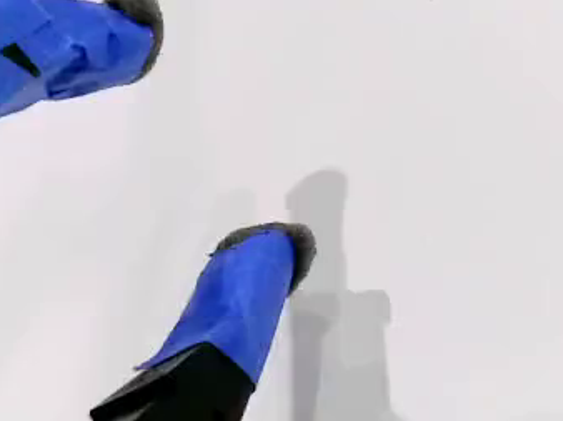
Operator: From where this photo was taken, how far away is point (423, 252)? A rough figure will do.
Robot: 152 millimetres
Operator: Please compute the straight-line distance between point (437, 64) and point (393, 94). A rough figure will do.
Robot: 13 millimetres
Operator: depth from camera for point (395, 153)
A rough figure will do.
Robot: 162 millimetres
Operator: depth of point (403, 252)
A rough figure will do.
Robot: 157 millimetres
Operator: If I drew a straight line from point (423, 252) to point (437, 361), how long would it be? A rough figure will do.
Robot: 22 millimetres
